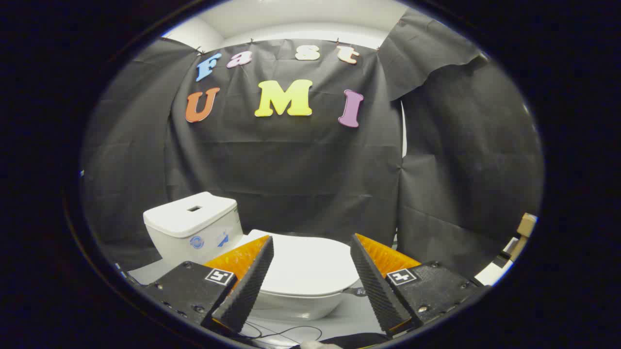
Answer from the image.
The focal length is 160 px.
What's the depth of the point at (268, 165) in this frame (centimeters)?

102.9 centimetres

Does the point at (310, 156) fall at a range of less than 200 centimetres from the camera?

Yes

Please tell me the depth of the point at (367, 167) as seen from the camera. Give it in centimeters.

106.6 centimetres

The point at (347, 115) is how far from the camera (centimeters)?

96.3 centimetres

camera to the point at (262, 224) distance pls
Give it in centimeters.

111.3 centimetres

Report the depth value at the point at (257, 144). Give it in centimeters.

99.3 centimetres

If I drew a straight line from the point at (257, 144) to the point at (367, 167), how long would it be (centimeters)?

79.1 centimetres

